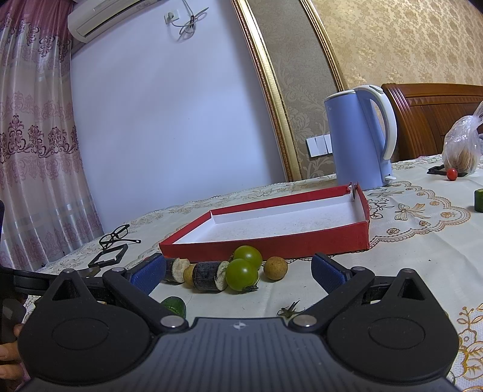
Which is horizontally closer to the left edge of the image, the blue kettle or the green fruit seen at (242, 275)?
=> the green fruit
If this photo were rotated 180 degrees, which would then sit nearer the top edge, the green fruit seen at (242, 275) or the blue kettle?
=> the green fruit
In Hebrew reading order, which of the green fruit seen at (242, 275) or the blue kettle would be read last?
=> the green fruit
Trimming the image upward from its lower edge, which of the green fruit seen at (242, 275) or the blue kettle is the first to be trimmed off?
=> the green fruit
